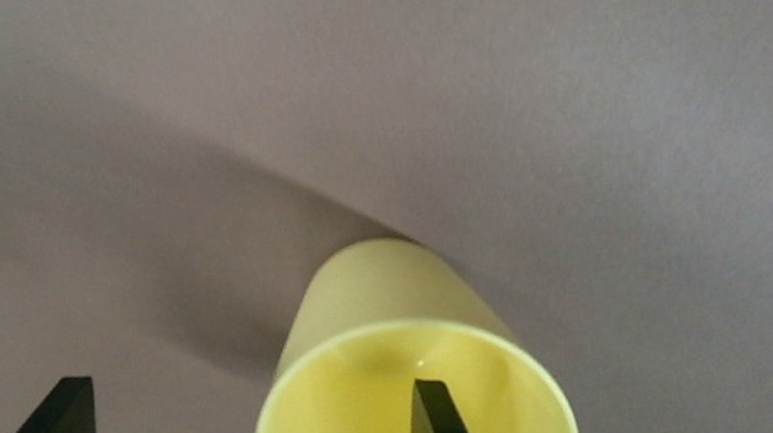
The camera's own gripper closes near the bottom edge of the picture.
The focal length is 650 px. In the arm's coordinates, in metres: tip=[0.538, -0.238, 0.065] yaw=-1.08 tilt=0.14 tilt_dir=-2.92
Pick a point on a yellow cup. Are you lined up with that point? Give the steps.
Yellow cup: pixel (385, 321)
Spot straight below the gripper: (251, 427)
Error right in the image ≈ 0.032 m
Error up in the image ≈ 0.035 m
Image right, in the arm's axes = (cos(yaw), sin(yaw)) = (cos(-1.08), sin(-1.08)) = (0.471, -0.882)
Image up, in the arm's axes = (-sin(yaw), cos(yaw)) = (0.882, 0.471)
Move = error right × image right + error up × image up = 0.032 × (0.471, -0.882) + 0.035 × (0.882, 0.471) = (0.046, -0.012) m
Target = tip + move = (0.538, -0.238) + (0.046, -0.012) = (0.584, -0.250) m
Length of the move = √(0.046² + (-0.012)²) = 0.048 m
Lined up (within 0.02 m)? 0.048 ≥ 0.02, so no
